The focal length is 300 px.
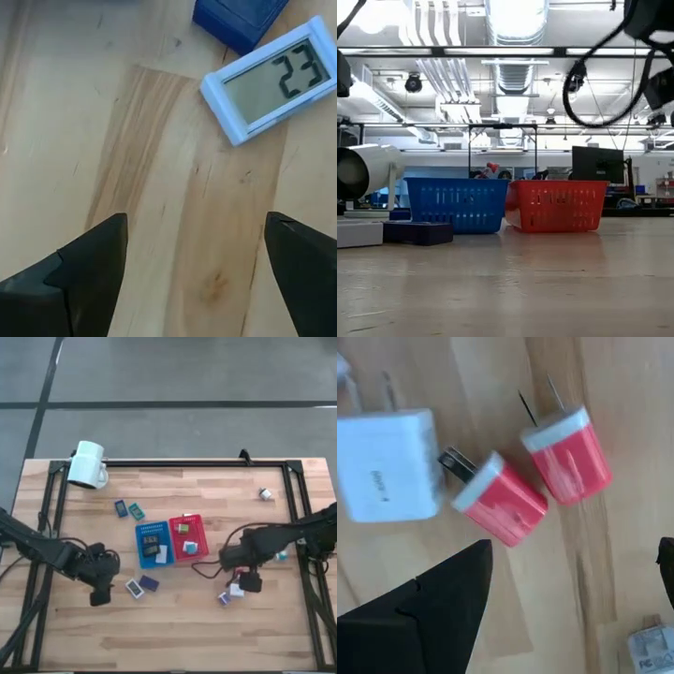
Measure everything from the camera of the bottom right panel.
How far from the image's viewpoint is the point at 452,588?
0.075 meters

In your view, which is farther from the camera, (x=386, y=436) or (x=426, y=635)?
(x=386, y=436)

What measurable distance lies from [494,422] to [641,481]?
0.273 feet

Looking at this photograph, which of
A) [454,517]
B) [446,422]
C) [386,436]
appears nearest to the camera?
[386,436]

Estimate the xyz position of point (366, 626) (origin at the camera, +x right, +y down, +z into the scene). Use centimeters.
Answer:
(-2.0, 1.8, 4.8)

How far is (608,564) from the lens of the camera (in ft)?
0.589

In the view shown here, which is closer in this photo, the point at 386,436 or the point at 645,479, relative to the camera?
the point at 386,436

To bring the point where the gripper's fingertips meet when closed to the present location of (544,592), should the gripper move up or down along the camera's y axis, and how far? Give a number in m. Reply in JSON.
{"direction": "down", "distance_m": 0.036}

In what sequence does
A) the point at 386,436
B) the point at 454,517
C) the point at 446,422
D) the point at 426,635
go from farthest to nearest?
the point at 454,517 → the point at 446,422 → the point at 386,436 → the point at 426,635

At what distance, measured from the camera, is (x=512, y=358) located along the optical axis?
139 millimetres

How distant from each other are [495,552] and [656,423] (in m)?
0.112

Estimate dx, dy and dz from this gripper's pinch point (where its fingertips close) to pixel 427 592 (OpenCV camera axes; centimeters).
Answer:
(-4.5, 0.1, -3.6)

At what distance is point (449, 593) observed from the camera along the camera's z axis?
2.89 inches

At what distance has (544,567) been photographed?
0.184 m

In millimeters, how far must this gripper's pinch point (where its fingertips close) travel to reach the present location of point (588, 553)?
75

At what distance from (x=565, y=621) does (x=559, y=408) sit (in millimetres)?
137

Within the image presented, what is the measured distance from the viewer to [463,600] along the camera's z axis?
82mm

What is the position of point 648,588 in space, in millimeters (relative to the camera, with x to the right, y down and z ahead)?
(92, 54, 184)

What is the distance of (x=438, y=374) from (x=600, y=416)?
7.8 cm

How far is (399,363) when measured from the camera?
0.474 ft

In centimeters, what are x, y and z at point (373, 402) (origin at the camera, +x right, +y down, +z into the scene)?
(-6.1, -4.8, 15.3)

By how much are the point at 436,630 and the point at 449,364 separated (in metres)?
0.118

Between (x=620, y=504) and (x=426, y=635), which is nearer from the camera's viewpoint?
(x=426, y=635)

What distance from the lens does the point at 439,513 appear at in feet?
0.570

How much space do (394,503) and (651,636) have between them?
17.4 centimetres

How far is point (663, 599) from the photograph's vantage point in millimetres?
187

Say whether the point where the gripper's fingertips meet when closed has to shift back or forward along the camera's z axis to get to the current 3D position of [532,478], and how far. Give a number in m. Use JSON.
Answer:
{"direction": "forward", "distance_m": 0.053}
